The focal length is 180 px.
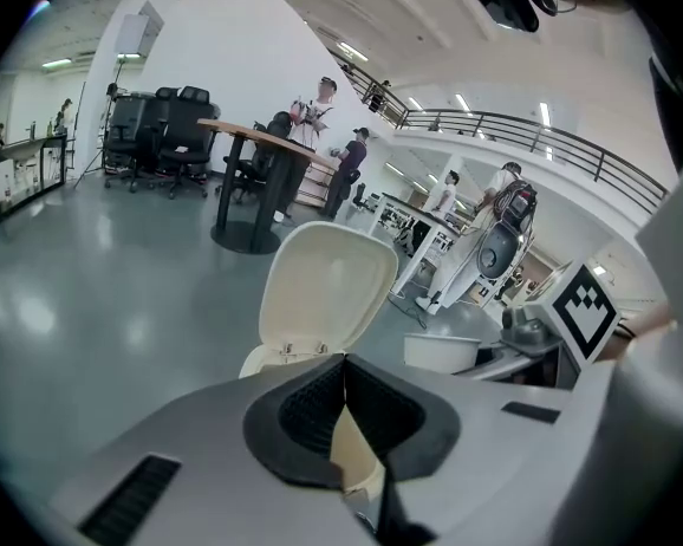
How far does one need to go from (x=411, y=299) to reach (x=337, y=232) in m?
1.613

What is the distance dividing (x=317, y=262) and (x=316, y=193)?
3168 millimetres

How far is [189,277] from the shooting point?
2.464 feet

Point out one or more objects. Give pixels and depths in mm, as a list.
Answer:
- cream trash bin (322, 293): 264 mm
- round wooden table (260, 135): 606 mm

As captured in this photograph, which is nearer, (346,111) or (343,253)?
(343,253)

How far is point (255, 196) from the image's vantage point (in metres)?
2.248

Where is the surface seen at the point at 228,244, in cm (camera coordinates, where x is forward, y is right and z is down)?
(110.5, -77.6, -19.8)

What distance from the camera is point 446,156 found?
3262mm

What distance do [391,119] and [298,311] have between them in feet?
19.827

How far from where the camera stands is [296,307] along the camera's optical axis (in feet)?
0.856

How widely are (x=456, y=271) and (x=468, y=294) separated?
1930 millimetres

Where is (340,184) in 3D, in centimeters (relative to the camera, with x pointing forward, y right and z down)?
(266.5, -0.9, -140.1)

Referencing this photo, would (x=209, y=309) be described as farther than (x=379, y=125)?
No

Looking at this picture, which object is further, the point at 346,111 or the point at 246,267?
the point at 346,111

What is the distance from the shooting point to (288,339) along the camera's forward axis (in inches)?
11.28

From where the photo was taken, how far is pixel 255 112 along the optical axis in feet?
6.045

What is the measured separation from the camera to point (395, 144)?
411.0 centimetres

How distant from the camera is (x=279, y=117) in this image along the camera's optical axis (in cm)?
145.0
